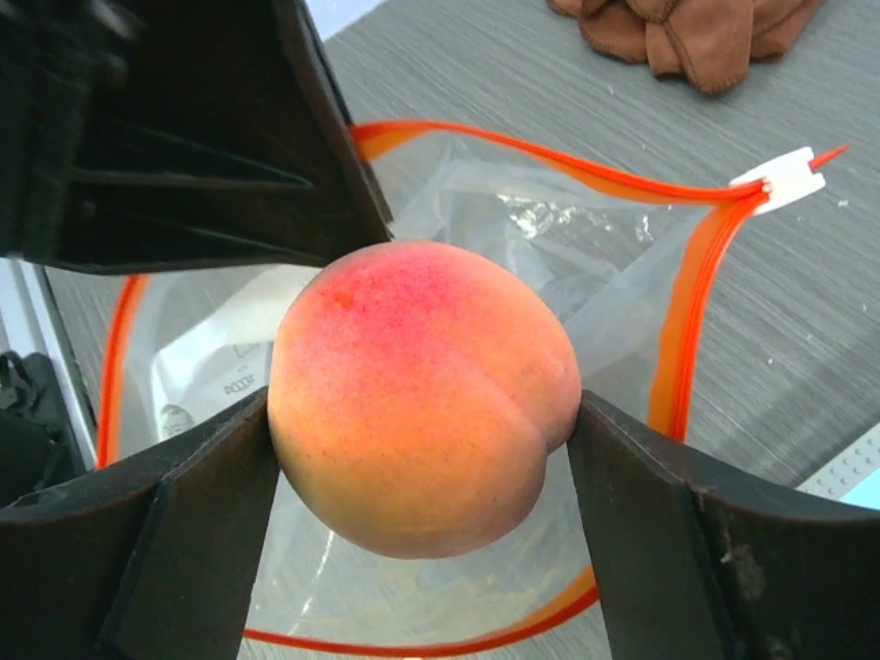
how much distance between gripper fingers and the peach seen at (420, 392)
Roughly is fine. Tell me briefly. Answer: The straight-line distance between the gripper tips and the peach seen at (420, 392) is 5 cm.
